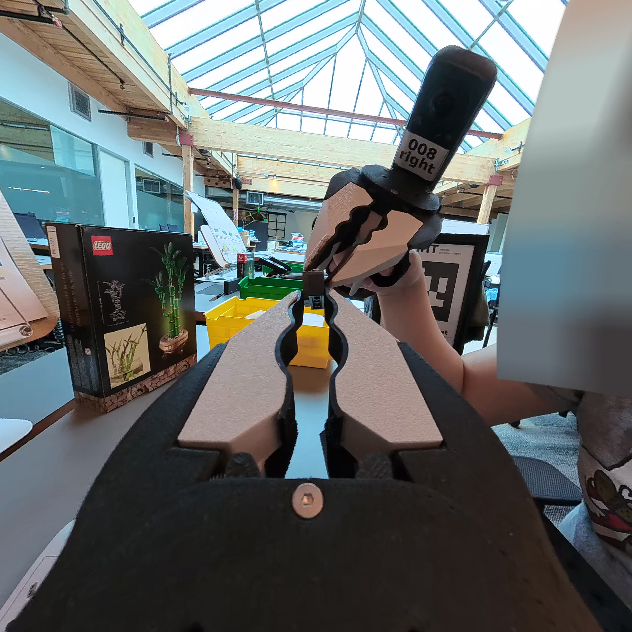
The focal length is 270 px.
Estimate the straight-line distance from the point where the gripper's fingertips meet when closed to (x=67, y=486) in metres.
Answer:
0.342

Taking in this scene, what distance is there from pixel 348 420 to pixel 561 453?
2.053m

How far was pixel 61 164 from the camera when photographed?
14.520 ft

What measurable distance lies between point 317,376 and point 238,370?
493 millimetres

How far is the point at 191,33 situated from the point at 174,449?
7.254 metres

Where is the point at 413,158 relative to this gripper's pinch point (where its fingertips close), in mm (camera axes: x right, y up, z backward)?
(83, 119, -72)

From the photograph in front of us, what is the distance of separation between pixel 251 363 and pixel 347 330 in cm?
3.8

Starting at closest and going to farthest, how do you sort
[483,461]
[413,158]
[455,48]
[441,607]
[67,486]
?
[441,607] → [483,461] → [455,48] → [413,158] → [67,486]

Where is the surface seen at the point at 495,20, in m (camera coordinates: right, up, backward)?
(2.827, 4.665, -4.183)

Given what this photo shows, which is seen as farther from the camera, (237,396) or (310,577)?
(237,396)

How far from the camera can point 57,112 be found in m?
4.209

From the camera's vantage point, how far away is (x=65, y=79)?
4.277m

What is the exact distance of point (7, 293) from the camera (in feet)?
1.006

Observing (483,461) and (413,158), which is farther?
(413,158)

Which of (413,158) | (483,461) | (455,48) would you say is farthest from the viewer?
(413,158)

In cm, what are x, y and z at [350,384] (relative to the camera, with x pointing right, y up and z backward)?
(1.0, -2.0, -7.9)

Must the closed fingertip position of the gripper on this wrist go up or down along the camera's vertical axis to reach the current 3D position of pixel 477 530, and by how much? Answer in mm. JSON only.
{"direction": "down", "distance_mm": 52}

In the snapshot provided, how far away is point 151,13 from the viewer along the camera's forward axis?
4195mm

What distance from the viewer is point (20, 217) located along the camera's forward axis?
8.119ft

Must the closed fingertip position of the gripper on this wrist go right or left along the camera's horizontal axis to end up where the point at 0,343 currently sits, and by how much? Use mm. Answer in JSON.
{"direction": "left", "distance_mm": 326}

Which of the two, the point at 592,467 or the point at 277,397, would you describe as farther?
the point at 592,467

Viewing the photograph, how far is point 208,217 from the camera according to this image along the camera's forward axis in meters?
1.417

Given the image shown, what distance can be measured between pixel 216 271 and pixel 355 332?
1455mm

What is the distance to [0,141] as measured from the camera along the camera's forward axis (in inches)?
139.76

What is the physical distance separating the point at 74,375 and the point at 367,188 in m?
0.469

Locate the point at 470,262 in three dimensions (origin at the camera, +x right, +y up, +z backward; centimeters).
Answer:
(36.8, 12.6, -63.0)

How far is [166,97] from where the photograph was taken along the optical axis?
4.912 meters
